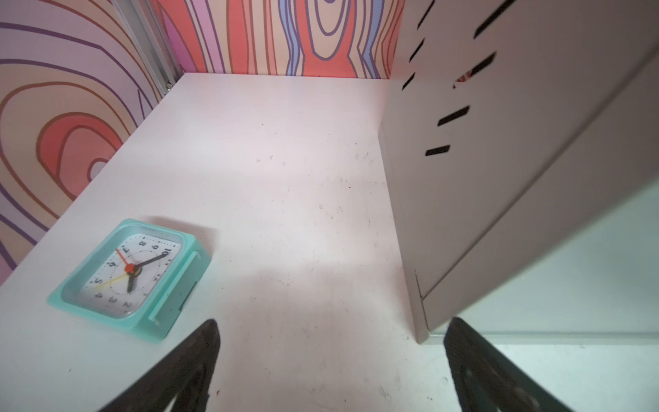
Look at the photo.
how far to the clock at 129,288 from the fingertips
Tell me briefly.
The distance separating the clock at 129,288 from the fingertips is 5.1 in.

